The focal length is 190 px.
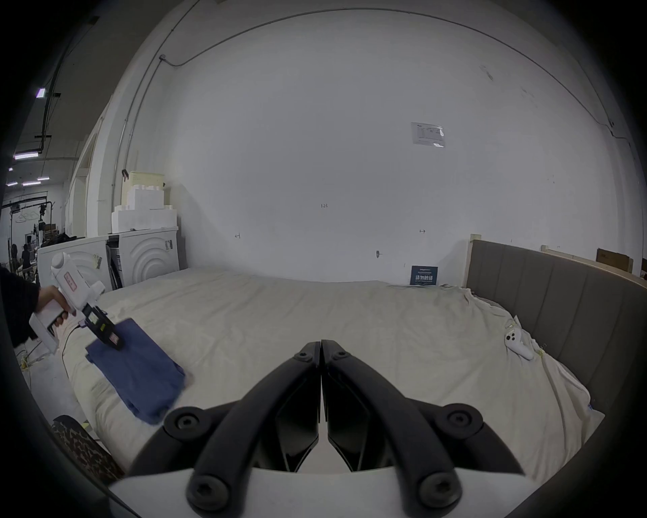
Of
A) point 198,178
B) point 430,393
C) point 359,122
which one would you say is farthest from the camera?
point 198,178

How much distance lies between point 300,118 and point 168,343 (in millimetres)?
1400

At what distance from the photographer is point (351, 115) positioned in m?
1.002

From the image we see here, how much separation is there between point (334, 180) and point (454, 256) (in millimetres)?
894

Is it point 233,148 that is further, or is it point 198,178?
point 198,178

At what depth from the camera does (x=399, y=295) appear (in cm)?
90.0

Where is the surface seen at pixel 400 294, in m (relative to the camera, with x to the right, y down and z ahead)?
(0.385, 0.178, 0.900)

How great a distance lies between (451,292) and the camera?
2.869ft

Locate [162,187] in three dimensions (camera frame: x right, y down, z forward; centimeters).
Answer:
(-148.3, -66.0, 127.0)

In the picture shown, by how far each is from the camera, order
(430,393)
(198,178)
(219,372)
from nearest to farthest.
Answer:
(430,393) → (219,372) → (198,178)

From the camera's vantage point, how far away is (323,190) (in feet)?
3.710

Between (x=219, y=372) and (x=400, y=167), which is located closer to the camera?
(x=219, y=372)

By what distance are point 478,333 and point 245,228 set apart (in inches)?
56.00

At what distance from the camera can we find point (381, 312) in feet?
2.362

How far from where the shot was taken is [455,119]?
0.861 m

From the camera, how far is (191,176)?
1.310 m

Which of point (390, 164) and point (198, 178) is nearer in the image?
point (390, 164)

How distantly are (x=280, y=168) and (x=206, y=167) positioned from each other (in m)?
0.702

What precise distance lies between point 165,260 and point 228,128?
1.162 m

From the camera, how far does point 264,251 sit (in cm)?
127.6

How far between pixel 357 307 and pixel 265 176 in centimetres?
101.7

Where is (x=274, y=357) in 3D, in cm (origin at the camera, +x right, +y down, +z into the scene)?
(-13.0, 25.9, 45.5)

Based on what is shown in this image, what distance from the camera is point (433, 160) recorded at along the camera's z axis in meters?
0.963
